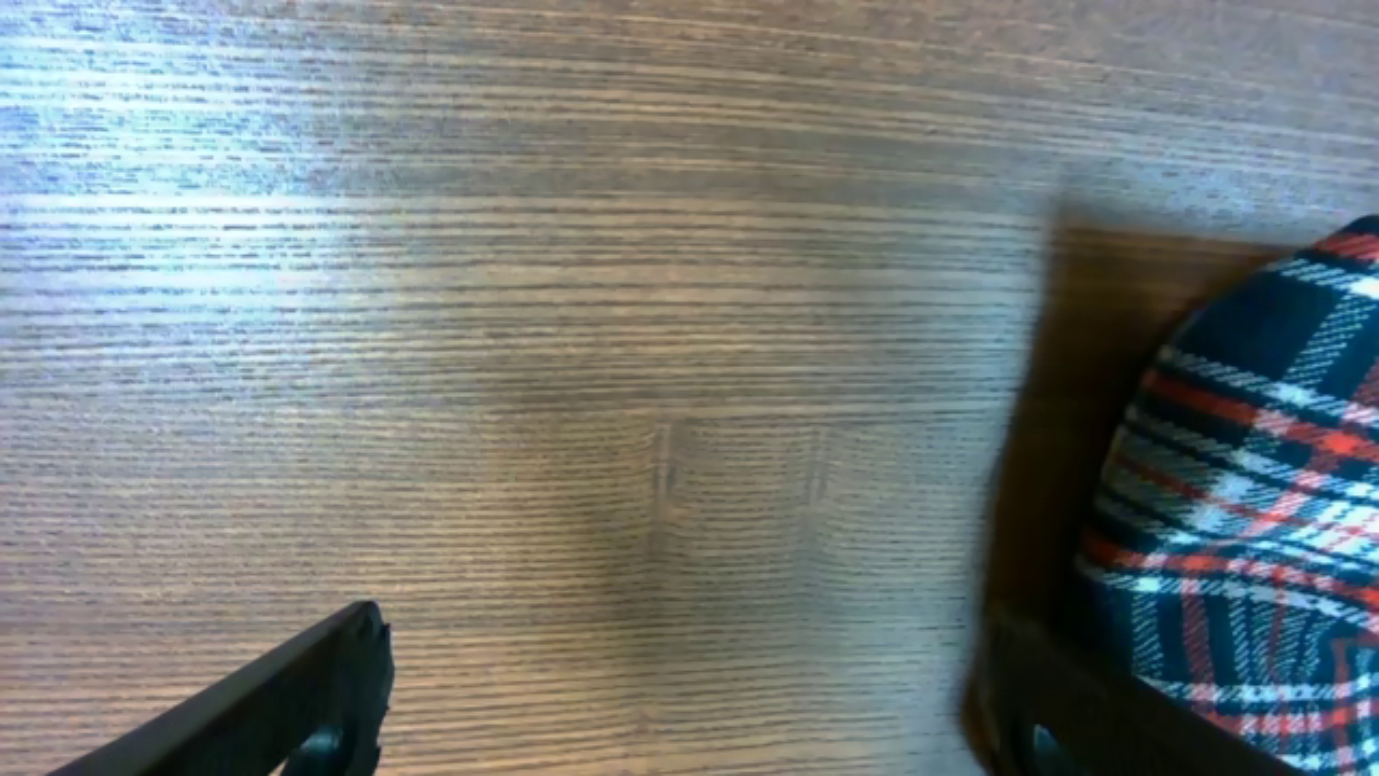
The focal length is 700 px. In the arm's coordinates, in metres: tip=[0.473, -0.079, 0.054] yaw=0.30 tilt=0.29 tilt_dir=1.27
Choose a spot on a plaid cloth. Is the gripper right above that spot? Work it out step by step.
Plaid cloth: at (1229, 546)
Going straight down, the gripper lands at: (639, 481)
Error right in the image: about 0.133 m
Error up in the image: about -0.014 m
Image right, in the arm's axes = (cos(yaw), sin(yaw)) = (cos(0.30), sin(0.30)) = (0.955, 0.296)
Image up, in the arm's axes = (-sin(yaw), cos(yaw)) = (-0.296, 0.955)
Move = error right * image right + error up * image up = 0.133 * (0.955, 0.296) + (-0.014) * (-0.296, 0.955) = (0.131, 0.026) m
Target = tip + move = (0.473, -0.079) + (0.131, 0.026) = (0.604, -0.053) m
Length of the move = sqrt(0.131^2 + 0.026^2) = 0.134 m
Lined up (within 0.02 m)? 0.134 >= 0.02, so no
